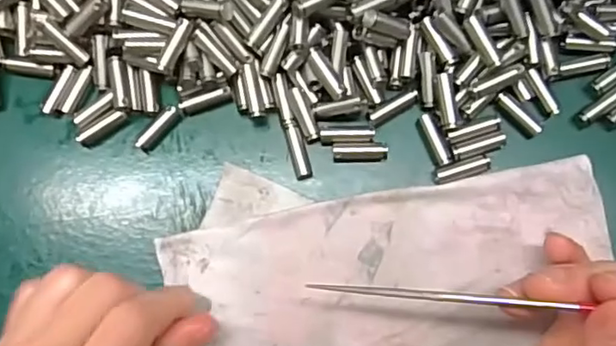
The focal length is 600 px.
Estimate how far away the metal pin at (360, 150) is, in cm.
27.2
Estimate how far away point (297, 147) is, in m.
0.27
